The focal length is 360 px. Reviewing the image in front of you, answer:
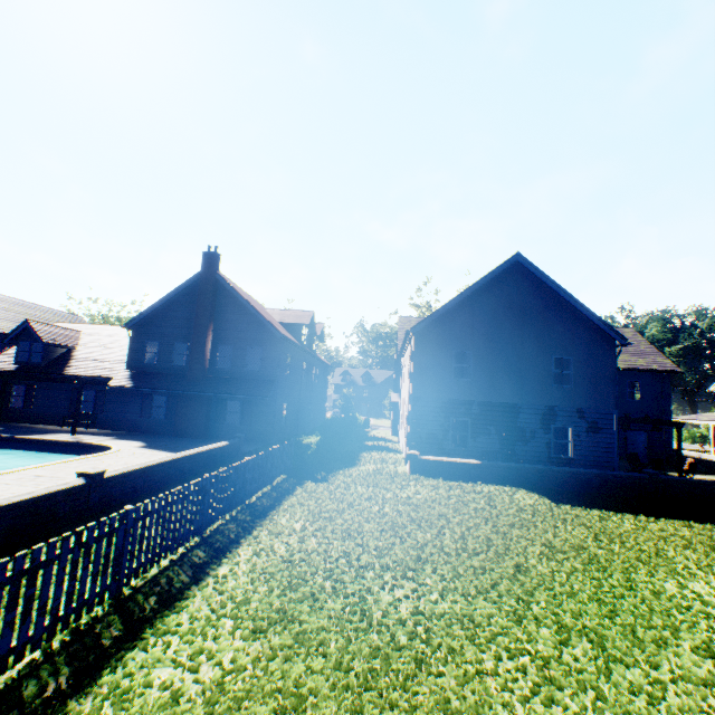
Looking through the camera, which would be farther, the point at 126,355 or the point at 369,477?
the point at 126,355

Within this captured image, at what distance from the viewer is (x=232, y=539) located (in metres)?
7.61

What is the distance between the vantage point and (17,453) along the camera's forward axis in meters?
18.4

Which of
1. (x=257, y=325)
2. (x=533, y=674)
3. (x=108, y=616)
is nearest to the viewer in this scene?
(x=533, y=674)

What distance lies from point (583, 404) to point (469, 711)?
57.7 ft

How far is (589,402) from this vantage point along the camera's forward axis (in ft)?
59.1

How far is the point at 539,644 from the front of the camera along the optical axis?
4965 mm

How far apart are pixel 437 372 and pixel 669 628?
539 inches

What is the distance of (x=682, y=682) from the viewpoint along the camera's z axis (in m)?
4.39

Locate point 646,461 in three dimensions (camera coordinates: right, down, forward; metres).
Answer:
(21.14, 7.65, 26.17)

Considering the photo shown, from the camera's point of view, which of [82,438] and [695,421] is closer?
[82,438]

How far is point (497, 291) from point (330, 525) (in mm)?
15224

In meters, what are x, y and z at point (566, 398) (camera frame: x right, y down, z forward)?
(10.62, 2.07, 18.12)

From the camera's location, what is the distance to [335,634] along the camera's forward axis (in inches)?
188

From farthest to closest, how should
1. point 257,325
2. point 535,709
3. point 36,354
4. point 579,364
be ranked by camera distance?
point 36,354 → point 257,325 → point 579,364 → point 535,709

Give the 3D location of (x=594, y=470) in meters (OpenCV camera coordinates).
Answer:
(10.16, 4.85, 15.30)

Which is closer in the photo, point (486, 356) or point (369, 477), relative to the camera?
point (369, 477)

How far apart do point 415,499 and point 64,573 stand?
9587 mm

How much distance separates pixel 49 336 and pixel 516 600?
31.0m

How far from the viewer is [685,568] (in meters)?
7.78

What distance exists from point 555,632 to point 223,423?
21.0 metres

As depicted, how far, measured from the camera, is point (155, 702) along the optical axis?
3625 mm

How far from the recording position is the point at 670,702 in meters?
4.06
